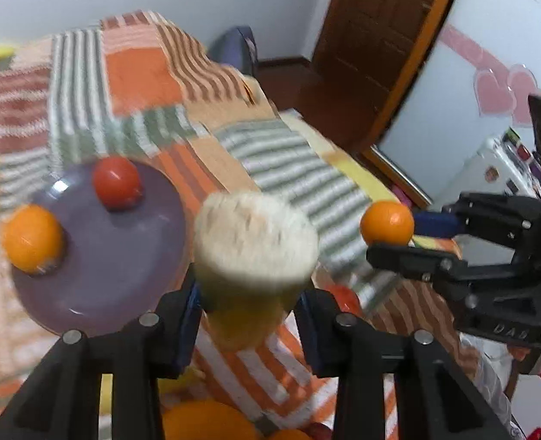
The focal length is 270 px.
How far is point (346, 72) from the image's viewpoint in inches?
67.10

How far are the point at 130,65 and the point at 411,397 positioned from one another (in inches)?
19.75

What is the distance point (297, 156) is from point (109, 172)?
0.743 feet

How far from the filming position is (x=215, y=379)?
6.59 inches

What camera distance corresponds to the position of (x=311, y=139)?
383 millimetres

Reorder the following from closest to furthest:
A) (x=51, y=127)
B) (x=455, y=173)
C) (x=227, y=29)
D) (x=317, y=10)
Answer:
(x=51, y=127) < (x=455, y=173) < (x=227, y=29) < (x=317, y=10)

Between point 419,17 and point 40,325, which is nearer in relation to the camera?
point 40,325

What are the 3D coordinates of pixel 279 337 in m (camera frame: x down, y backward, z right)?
(0.093, -0.196, 0.009)

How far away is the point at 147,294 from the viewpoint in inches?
7.50

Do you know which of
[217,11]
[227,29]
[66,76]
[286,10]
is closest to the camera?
[66,76]

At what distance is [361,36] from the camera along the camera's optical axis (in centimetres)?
145.8

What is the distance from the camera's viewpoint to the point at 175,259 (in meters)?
0.208

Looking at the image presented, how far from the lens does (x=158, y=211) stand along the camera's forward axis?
0.234m

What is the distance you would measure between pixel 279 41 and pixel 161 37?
151.6cm

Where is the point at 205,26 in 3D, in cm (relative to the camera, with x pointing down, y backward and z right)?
(-104.2, -112.7, -33.7)

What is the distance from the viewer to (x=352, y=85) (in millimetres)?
1731

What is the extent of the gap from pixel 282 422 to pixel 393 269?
0.439 ft

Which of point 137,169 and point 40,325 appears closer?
point 40,325

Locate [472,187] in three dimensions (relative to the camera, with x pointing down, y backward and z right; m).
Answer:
(-0.086, -0.646, 0.631)

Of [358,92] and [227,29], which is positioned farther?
[358,92]

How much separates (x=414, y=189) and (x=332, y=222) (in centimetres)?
110.0

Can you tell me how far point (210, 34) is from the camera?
1190 mm

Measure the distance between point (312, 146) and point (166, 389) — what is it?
34.3 cm
